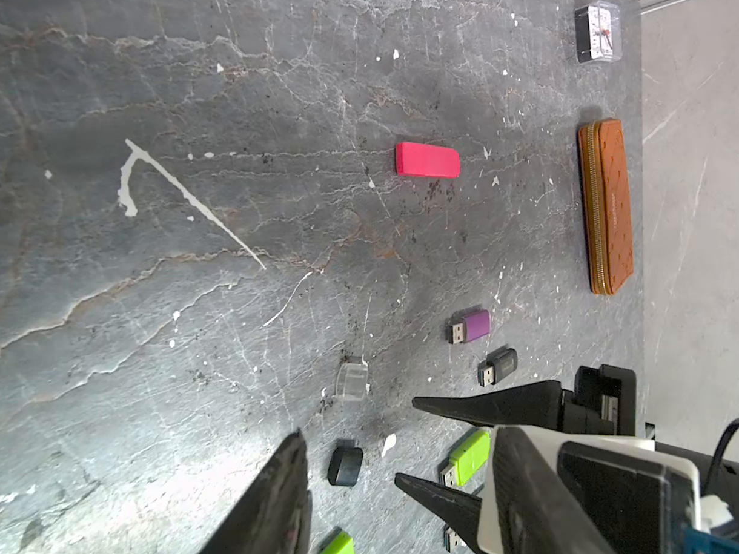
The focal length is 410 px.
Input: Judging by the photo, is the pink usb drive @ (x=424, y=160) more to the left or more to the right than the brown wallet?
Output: left
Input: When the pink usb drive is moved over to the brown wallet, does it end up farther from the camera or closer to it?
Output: farther
